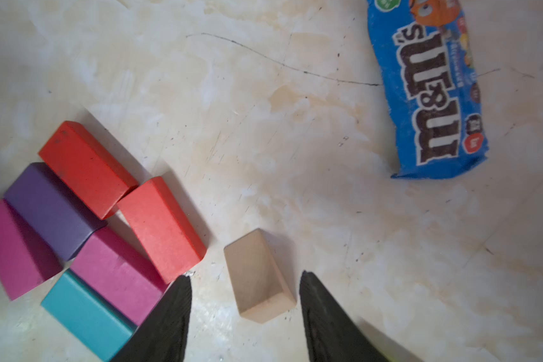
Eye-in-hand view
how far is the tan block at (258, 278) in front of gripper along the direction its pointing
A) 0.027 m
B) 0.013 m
A) 0.027 m
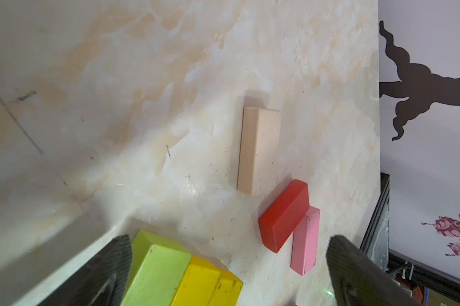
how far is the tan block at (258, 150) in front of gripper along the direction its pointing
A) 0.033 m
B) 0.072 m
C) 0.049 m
B) 0.072 m
